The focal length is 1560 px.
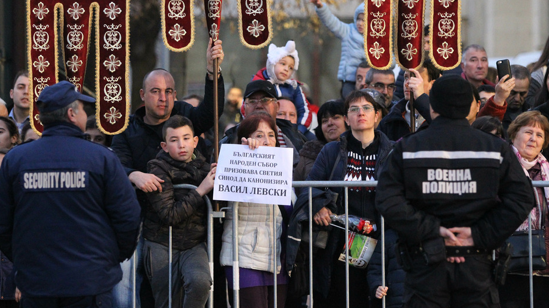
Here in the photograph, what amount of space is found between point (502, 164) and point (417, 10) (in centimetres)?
311

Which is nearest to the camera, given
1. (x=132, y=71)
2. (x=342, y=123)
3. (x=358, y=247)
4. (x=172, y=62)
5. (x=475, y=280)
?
(x=475, y=280)

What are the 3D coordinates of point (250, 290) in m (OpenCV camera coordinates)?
(-0.18, 1.02, 11.70)

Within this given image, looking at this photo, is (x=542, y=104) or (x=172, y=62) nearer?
(x=542, y=104)

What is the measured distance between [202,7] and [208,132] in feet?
56.7

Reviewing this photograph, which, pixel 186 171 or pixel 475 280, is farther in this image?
pixel 186 171

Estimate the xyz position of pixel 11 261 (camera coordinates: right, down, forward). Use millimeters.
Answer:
(-1656, 676, 9836)

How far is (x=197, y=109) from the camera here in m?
13.2

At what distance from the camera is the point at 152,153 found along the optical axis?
1264cm

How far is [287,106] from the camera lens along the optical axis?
15.5 metres

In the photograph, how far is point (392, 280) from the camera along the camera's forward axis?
37.7 feet

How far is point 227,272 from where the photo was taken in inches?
468

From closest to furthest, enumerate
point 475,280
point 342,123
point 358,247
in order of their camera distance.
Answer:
1. point 475,280
2. point 358,247
3. point 342,123

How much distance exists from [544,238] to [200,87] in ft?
112

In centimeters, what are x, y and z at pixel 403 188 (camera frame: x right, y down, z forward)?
(79, 21, 947)

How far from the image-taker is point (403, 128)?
13711 millimetres

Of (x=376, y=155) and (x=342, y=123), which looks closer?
(x=376, y=155)

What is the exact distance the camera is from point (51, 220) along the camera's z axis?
9.38 metres

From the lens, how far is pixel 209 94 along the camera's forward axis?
12.7 metres

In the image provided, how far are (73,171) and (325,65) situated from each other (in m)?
37.4

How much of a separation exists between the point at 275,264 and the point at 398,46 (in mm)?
2114

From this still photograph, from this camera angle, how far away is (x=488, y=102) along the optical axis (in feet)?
43.4

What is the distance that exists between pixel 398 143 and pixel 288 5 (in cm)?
2483
